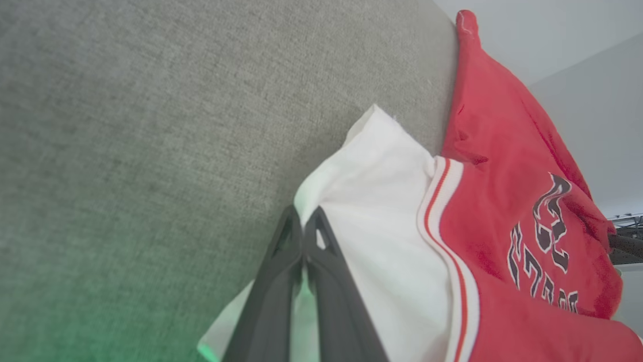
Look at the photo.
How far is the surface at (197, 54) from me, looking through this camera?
About 11.4 centimetres
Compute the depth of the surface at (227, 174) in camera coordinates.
About 10.9 centimetres
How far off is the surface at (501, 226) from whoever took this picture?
About 20.1 centimetres
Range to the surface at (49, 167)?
About 7.9 centimetres
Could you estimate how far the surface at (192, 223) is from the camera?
About 9.8 centimetres
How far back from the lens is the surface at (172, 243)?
About 9.4 centimetres
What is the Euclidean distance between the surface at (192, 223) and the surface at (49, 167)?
About 4.6 centimetres
